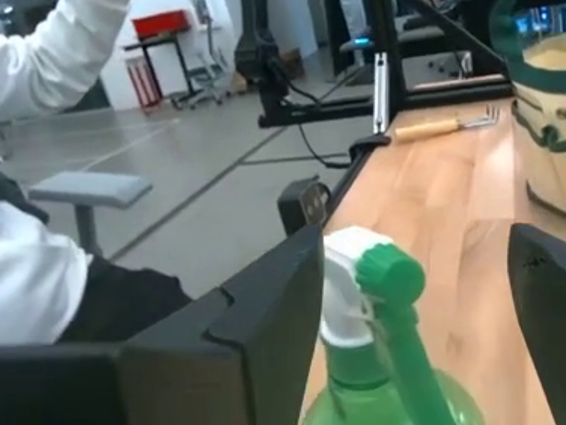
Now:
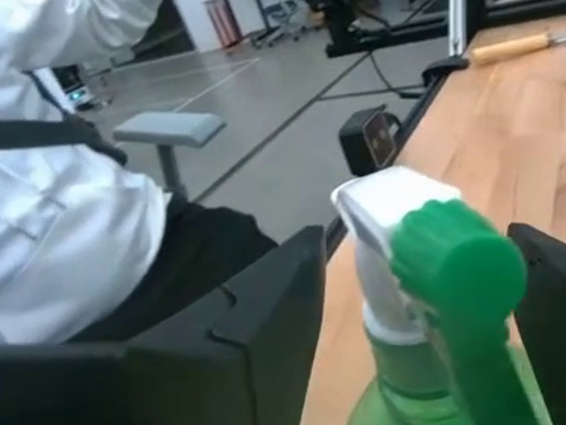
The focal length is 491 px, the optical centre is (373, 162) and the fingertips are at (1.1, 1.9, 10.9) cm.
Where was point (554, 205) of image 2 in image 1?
[460, 264]
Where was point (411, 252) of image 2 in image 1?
[368, 269]
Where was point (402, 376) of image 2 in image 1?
[351, 371]
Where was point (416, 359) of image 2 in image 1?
[363, 357]
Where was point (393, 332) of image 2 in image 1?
[350, 337]
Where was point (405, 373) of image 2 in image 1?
[353, 369]
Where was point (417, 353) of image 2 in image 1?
[365, 352]
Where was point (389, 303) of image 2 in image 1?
[350, 314]
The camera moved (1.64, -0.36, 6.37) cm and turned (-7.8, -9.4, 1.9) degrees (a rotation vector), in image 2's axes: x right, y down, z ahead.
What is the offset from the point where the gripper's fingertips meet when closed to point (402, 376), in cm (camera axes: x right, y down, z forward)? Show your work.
In image 1: (351, 371)
Lens distortion: small
Without the rotation = (351, 371) rotated by (7.8, 9.4, -1.9) degrees = (437, 296)
Shift in y = 296 − 376 = -80 px
Pixels from centre = 296 − 162 = 134 px
Depth = (focal length × move down − pixels from centre × move ahead) ÷ shift = (491 × (-0.36) − 134 × 6.37) ÷ (-80) = (-176.76 − 853.58) ÷ (-80) = -1030.34 ÷ (-80) = 12.9 cm
Right of the camera = (x − centre x) × depth ÷ focal length = (402 − 373) × 12.9 ÷ 491 = 0.8 cm
Down from the camera = (y − centre y) × depth ÷ focal length = (376 − 162) × 12.9 ÷ 491 = 5.6 cm
Offset = (right, down, depth) − fingertips = (0.8, 5.6, 12.9) − (1.1, 1.9, 10.9) = (-0.3, 3.7, 2.0) cm
Between the fingers? no
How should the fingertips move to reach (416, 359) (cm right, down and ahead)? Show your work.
In image 1: (363, 357)
Lens distortion: small
Without the rotation = (363, 357) rotated by (7.8, 9.4, -1.9) degrees = (448, 284)
Shift in y = 284 − 359 = -75 px
Pixels from centre = 284 − 162 = 122 px
Depth = (focal length × move down − pixels from centre × move ahead) ÷ shift = (491 × (-0.36) − 122 × 6.37) ÷ (-75) = (-176.76 − 777.14) ÷ (-75) = -953.9 ÷ (-75) = 12.7 cm
Right of the camera = (x − centre x) × depth ÷ focal length = (416 − 373) × 12.7 ÷ 491 = 1.1 cm
Down from the camera = (y − centre y) × depth ÷ focal length = (359 − 162) × 12.7 ÷ 491 = 5.1 cm
Offset = (right, down, depth) − fingertips = (1.1, 5.1, 12.7) − (1.1, 1.9, 10.9) = (0.0, 3.2, 1.8) cm
Between the fingers? no
